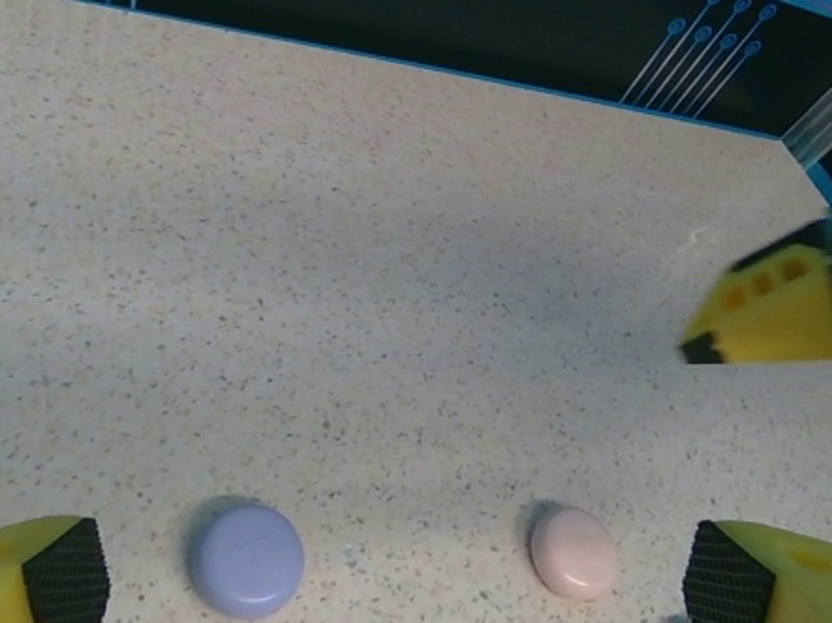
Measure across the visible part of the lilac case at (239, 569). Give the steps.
True size ≈ 4.8 cm
Edges: (219, 610), (270, 507)
Apparent size = sqrt((270 - 219)^2 + (610 - 507)^2) = 115 px
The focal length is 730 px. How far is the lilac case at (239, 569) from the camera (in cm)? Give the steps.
Depth = focal length * true size / apparent size = 730 * 4.8 / 115 = 30.5 cm
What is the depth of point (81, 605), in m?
0.09
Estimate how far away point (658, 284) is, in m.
0.59
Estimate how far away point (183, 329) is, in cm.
39.8
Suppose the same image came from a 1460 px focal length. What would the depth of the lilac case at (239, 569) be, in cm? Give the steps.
Depth = focal length * true size / apparent size = 1460 * 4.8 / 115 = 60.9 cm
